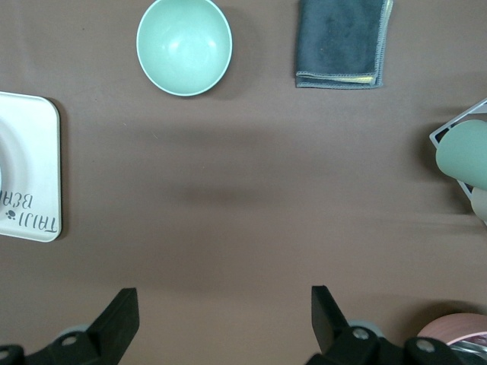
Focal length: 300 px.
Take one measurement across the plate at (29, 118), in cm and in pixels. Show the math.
True span ≈ 26.8 cm
Opposite edges: (30, 96), (30, 239)
Span in pixels = 239 - 96 = 143 px
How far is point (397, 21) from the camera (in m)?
0.410
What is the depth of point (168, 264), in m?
0.538
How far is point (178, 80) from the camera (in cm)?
44.2
